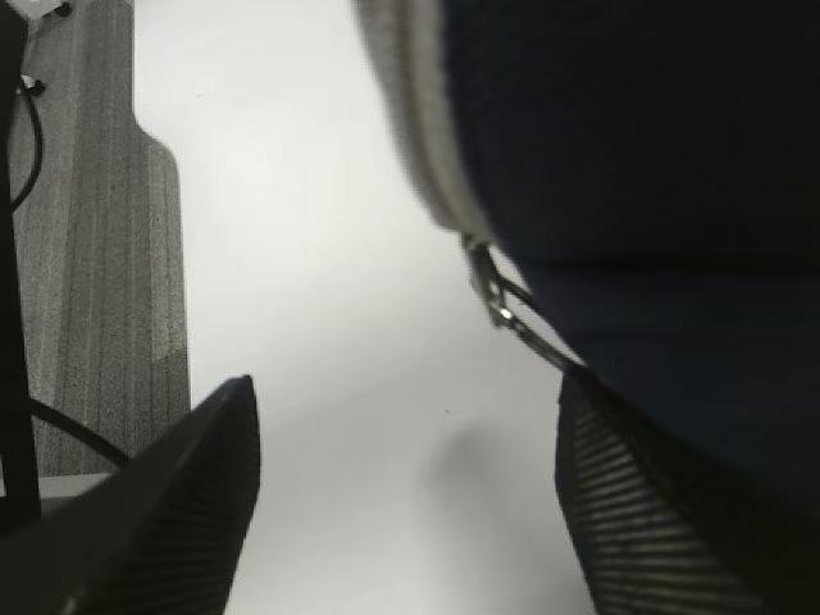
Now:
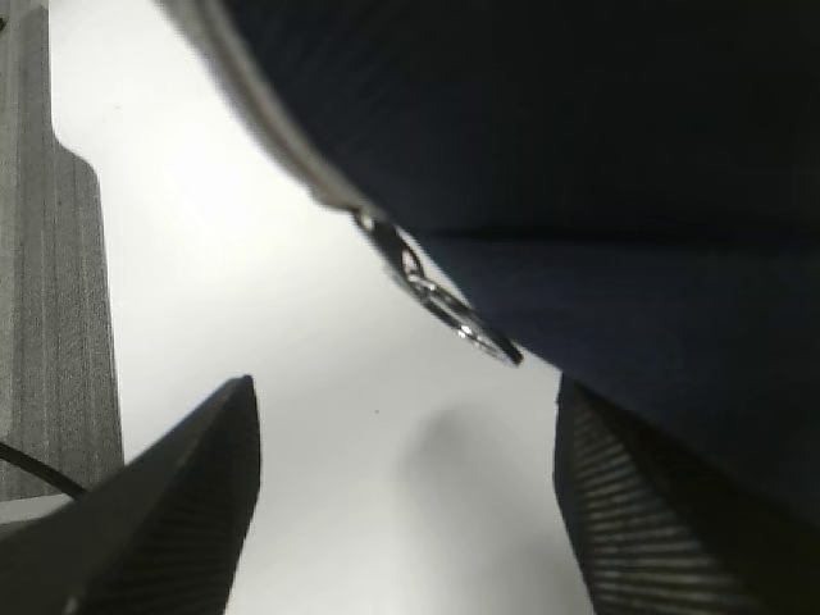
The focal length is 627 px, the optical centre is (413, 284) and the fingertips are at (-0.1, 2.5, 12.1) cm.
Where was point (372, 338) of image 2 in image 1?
[428, 342]
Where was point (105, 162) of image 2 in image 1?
[185, 148]
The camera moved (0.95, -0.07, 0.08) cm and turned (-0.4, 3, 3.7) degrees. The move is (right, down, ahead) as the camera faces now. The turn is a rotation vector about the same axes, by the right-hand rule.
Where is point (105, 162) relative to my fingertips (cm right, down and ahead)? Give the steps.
In image 1: (185, 148)
Lens distortion: small, but the parallax is too slight for a reliable depth
Depth ≈ 28.7 cm
Right of the camera ≈ -13.9 cm
Down from the camera ≈ -5.5 cm
From the fingertips = (right, down, depth) - fingertips = (-13.9, -5.5, 28.7) - (-0.1, 2.5, 12.1) = (-13.8, -8.0, 16.6) cm
Would the fingertips close on that exact spot? no
